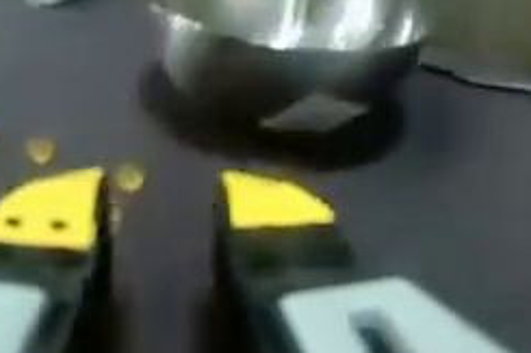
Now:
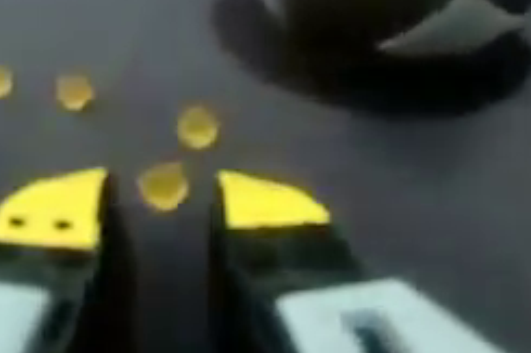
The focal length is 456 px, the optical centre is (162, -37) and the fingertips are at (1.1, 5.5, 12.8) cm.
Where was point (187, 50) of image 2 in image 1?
[120, 114]
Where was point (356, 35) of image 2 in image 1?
[243, 117]
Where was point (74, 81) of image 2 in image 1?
[41, 141]
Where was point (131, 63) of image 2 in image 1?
[75, 124]
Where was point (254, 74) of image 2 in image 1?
[173, 134]
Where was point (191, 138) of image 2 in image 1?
[124, 183]
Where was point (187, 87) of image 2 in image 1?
[120, 145]
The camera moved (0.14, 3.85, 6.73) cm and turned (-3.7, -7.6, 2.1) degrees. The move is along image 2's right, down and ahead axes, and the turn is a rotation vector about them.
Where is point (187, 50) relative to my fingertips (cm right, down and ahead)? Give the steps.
Match in image 1: (120, 114)
Lens distortion: too large to triangulate
Depth by eye ≈ 23.6 cm
Right of the camera = (x - centre x) · depth / focal length = (187 - 162) · 23.6 / 456 = 1.3 cm
Down from the camera = (y - centre y) · depth / focal length = (50 - (-37)) · 23.6 / 456 = 4.5 cm
Offset = (right, down, depth) - fingertips = (1.3, 4.5, 23.6) - (1.1, 5.5, 12.8) = (0.2, -1.0, 10.8) cm
Would the fingertips close on that exact spot? no
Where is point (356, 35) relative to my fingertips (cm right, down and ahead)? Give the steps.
Match in image 1: (243, 117)
Lens distortion: too large to triangulate
Depth by eye ≈ 17.2 cm
Right of the camera ≈ 7.9 cm
Down from the camera ≈ 2.9 cm
Offset = (right, down, depth) - fingertips = (7.9, 2.9, 17.2) - (1.1, 5.5, 12.8) = (6.8, -2.6, 4.4) cm
Would the fingertips close on that exact spot? no
